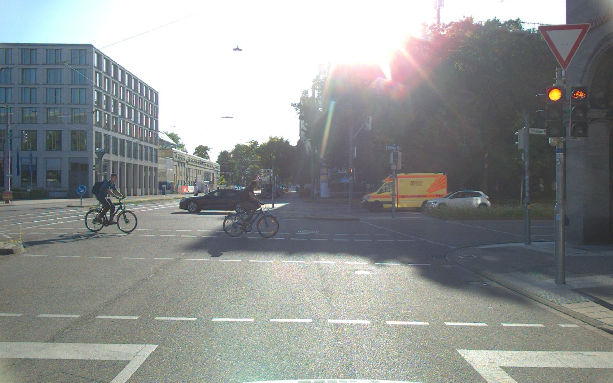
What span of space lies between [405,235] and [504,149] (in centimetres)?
2872

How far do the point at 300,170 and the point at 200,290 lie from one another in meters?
65.4

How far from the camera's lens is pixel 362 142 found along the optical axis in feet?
146

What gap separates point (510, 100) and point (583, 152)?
31.2m

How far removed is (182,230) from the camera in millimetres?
18422

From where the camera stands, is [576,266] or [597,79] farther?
[597,79]

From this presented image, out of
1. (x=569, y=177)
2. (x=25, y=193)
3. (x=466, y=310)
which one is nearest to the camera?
(x=466, y=310)

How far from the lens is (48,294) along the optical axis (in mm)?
7418

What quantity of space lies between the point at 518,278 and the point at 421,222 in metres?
13.3

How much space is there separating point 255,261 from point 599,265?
6868mm

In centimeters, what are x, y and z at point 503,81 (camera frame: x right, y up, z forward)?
(1561, 833, 4200)

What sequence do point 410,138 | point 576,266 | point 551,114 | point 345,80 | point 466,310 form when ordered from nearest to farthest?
point 466,310
point 551,114
point 576,266
point 410,138
point 345,80

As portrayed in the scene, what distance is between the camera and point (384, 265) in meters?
11.1

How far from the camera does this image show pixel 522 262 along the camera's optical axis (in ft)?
36.3

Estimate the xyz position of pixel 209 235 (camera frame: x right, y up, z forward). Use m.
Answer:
(-3.27, -1.45, 16.60)

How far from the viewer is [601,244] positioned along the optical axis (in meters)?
13.3

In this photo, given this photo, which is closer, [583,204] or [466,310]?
[466,310]

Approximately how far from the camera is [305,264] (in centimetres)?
1079

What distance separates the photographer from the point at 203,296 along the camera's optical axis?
7.54 meters

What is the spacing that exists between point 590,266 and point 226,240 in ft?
32.0

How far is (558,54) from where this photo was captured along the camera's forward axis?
8640 millimetres

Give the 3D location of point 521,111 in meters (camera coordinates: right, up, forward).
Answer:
(17.61, 6.18, 43.33)

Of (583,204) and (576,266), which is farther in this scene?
(583,204)
